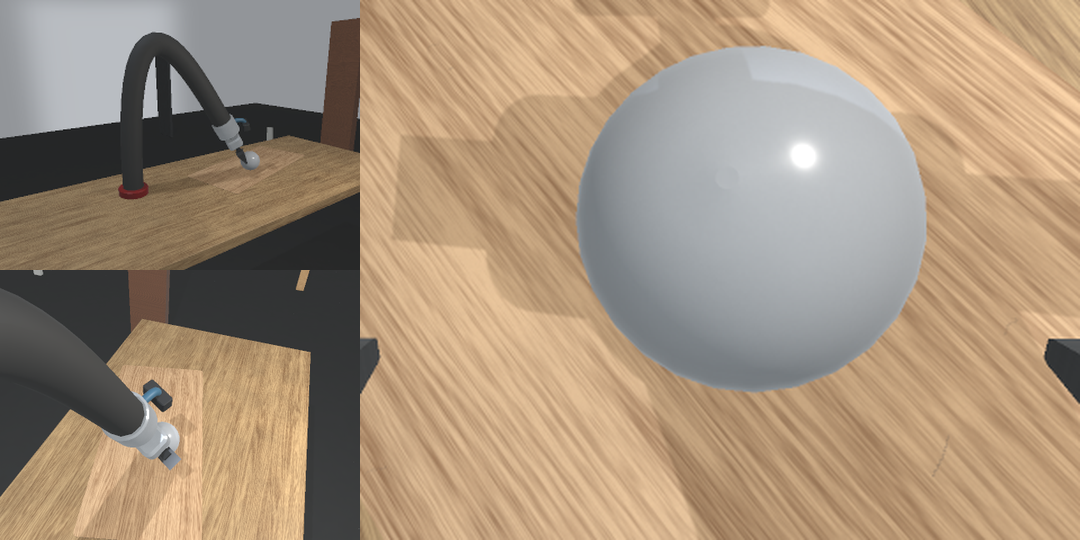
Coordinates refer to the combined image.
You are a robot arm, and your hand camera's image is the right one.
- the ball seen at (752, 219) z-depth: 86 mm
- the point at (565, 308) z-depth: 156 mm
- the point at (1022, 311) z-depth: 144 mm
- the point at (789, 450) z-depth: 147 mm
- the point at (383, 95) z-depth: 168 mm
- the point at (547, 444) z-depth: 154 mm
